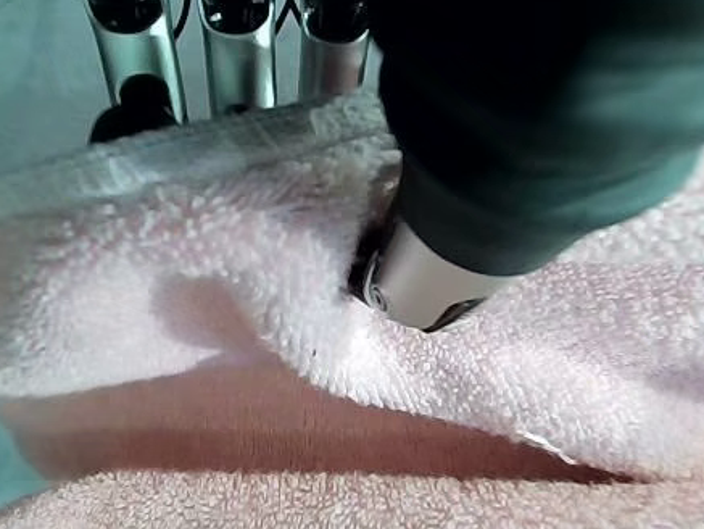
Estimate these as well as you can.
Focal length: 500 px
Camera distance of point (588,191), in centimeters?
6.2 cm.
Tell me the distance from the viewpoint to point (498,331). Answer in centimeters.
12.0 cm.
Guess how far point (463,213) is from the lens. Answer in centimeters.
7.1 cm.
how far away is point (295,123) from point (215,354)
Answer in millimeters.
65 mm.
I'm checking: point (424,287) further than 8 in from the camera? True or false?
False.
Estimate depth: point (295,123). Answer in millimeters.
116 mm.
